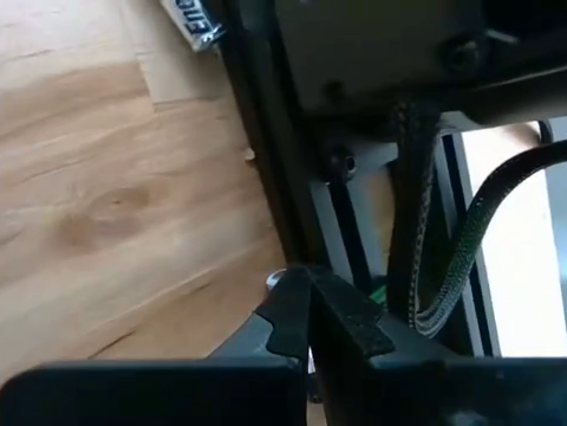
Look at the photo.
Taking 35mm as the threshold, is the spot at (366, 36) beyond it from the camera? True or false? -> true
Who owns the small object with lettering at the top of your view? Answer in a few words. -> Can't tell from the photo
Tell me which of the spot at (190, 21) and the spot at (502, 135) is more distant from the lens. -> spot at (502, 135)
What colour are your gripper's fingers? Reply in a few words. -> Black
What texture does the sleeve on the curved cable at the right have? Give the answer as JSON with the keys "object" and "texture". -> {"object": "cable sleeve", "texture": "braided mesh"}
